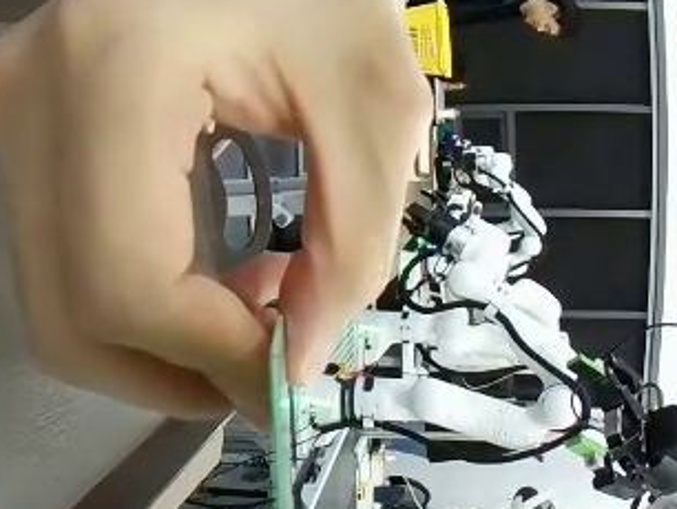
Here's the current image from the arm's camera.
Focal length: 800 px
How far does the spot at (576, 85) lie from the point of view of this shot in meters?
5.40 m.

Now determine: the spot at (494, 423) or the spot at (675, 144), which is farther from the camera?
The spot at (675, 144).

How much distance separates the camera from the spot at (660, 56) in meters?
5.15 m.

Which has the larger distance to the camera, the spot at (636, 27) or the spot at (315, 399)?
The spot at (636, 27).

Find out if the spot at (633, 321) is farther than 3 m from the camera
Yes.

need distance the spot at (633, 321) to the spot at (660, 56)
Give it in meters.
1.92 m.

